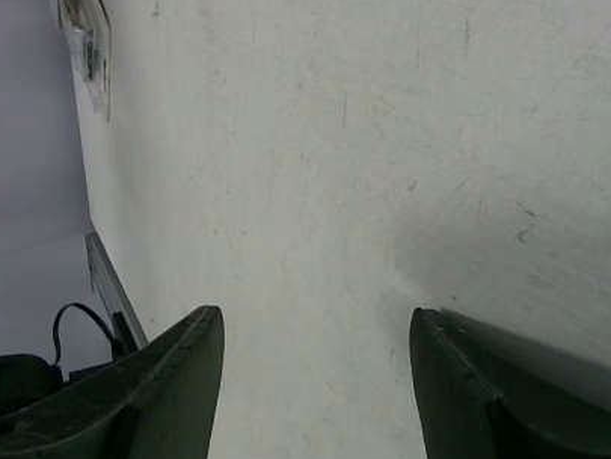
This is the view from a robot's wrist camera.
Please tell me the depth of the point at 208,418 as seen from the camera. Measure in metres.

About 0.133 metres.

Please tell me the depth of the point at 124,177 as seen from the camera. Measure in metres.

About 0.498 metres.

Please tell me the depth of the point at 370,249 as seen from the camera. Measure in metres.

About 0.168 metres.

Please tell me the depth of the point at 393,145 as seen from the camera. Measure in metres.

About 0.150 metres.

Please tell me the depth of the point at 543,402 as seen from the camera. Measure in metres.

About 0.083 metres.

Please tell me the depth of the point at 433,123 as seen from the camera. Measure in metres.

About 0.135 metres.

